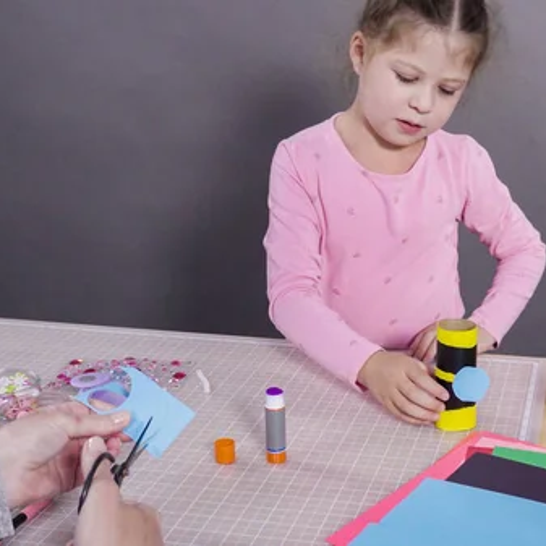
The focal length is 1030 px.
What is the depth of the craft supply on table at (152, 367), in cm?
144.7
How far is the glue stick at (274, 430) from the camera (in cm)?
119.8
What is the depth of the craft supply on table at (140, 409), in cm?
113.8
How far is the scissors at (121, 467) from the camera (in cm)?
102.2
